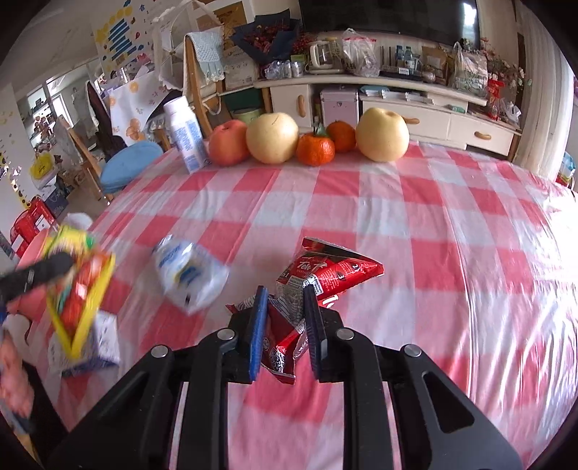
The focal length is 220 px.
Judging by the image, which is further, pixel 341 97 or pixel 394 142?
pixel 341 97

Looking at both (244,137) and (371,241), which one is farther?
(244,137)

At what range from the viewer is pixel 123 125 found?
95.8 cm

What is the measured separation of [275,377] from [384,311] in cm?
9.5

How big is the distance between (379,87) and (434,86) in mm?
341

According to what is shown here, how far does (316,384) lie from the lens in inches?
4.89

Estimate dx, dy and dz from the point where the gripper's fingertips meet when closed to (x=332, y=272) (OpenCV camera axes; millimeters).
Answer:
(29, -13, 11)

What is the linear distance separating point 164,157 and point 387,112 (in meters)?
0.485

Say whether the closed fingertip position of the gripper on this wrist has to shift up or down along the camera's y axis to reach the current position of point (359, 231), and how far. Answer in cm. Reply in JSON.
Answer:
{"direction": "up", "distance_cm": 4.1}

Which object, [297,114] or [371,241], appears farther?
[297,114]

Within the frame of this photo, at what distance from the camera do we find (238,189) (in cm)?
29.4

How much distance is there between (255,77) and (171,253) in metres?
1.470

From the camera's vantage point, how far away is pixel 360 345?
70 millimetres

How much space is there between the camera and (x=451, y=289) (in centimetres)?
14.7

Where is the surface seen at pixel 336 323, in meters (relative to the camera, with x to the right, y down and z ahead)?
(0.022, 0.038, 0.090)

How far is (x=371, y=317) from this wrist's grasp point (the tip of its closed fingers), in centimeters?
7.1

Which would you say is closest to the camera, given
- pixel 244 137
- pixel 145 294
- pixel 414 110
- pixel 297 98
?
pixel 145 294

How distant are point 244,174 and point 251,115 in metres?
1.279

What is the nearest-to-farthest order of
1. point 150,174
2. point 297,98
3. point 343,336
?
point 343,336 → point 150,174 → point 297,98

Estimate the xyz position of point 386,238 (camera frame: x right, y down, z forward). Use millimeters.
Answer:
(97, 2, 198)

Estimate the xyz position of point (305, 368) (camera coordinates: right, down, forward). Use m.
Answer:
(0.014, 0.091, 0.133)

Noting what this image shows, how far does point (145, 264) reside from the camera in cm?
22.4

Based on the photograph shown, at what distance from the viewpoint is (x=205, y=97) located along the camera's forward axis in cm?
118.9

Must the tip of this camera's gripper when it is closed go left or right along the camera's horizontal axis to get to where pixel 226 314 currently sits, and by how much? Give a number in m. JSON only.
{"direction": "left", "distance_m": 0.050}

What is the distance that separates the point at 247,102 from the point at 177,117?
1.256 meters

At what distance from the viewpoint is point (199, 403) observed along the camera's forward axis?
0.045 meters

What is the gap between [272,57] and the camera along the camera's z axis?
1.035 meters
